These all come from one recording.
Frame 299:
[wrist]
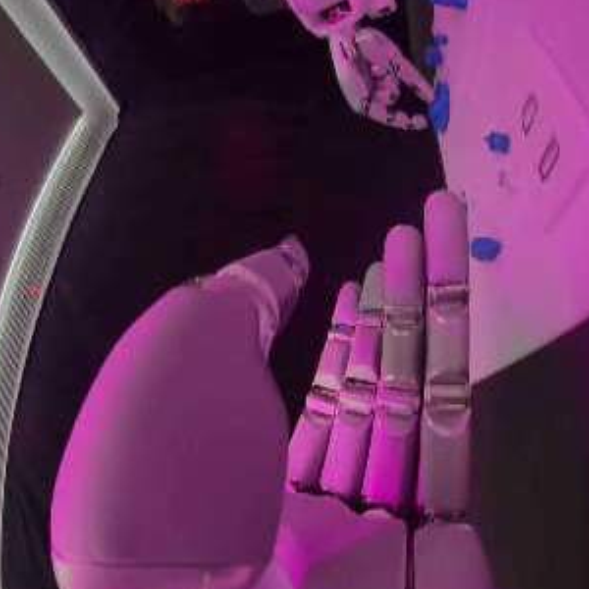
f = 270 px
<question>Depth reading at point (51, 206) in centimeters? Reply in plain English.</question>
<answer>Point (51, 206) has a depth from the camera of 116.1 cm.</answer>
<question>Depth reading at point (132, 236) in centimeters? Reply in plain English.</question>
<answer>In camera coordinates, point (132, 236) has a depth of 105.1 cm.</answer>
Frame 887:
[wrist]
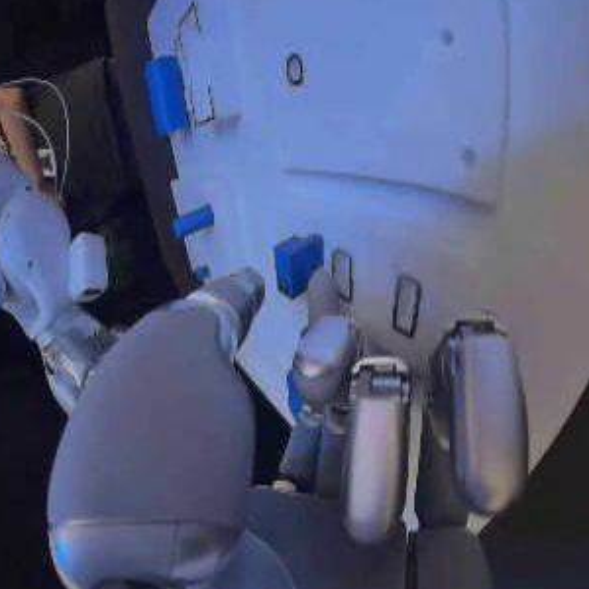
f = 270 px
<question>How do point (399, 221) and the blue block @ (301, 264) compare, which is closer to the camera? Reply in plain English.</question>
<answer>In the comparison between point (399, 221) and the blue block @ (301, 264), the closer to the camera is point (399, 221).</answer>
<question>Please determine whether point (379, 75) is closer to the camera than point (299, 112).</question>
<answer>yes</answer>
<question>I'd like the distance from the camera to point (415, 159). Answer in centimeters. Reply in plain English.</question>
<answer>Point (415, 159) has a depth from the camera of 8.8 cm.</answer>
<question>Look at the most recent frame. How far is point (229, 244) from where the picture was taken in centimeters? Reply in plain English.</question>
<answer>Relative to the camera, point (229, 244) sits at a depth of 24.5 cm.</answer>
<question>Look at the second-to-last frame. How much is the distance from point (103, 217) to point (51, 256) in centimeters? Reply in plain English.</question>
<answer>Point (103, 217) and point (51, 256) sit about 42.5 cm from each other.</answer>
